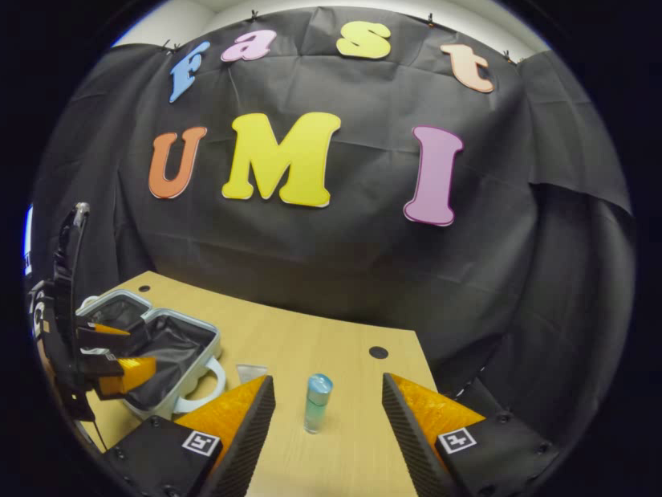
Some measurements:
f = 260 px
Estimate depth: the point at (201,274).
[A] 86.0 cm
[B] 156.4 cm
[A]
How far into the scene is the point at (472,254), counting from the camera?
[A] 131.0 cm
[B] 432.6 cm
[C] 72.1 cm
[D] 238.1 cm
[C]
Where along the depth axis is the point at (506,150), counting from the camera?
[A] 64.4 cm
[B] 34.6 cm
[A]
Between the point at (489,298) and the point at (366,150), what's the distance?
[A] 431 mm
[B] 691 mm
[B]
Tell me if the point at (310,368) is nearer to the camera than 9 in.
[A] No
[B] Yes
[A]
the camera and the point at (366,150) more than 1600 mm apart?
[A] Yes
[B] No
[B]
